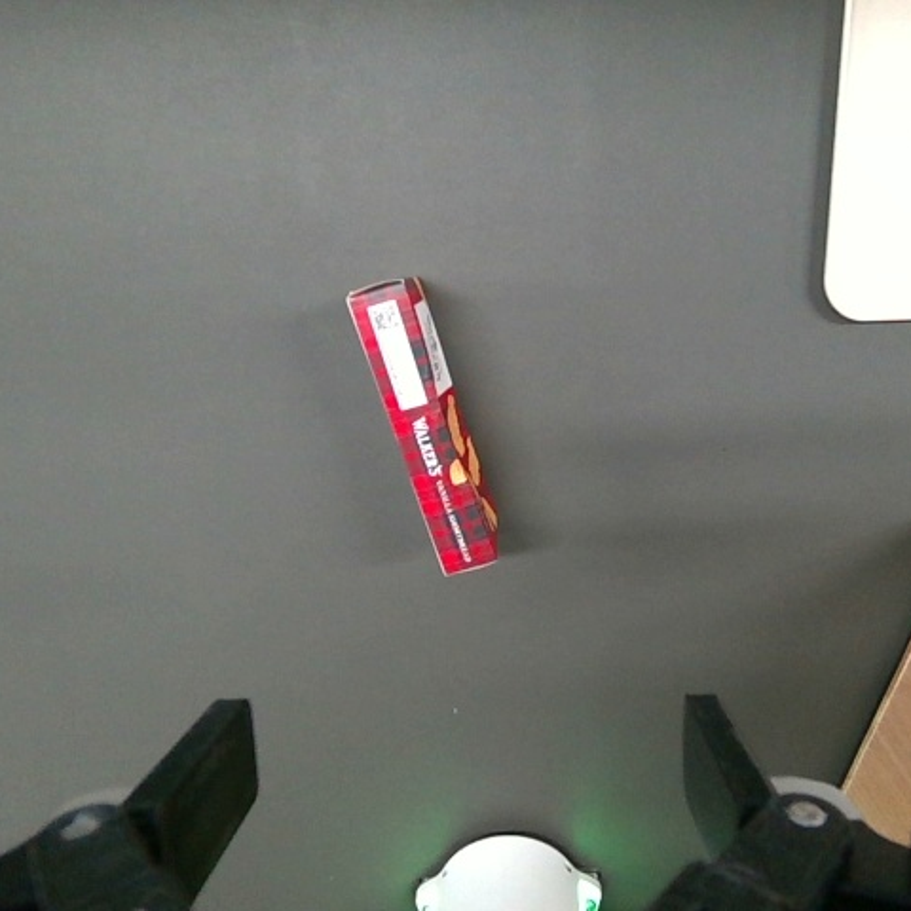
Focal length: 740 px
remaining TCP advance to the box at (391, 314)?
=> 14.0 inches
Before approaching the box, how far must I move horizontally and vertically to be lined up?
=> 2.8 inches left and 3.8 inches up
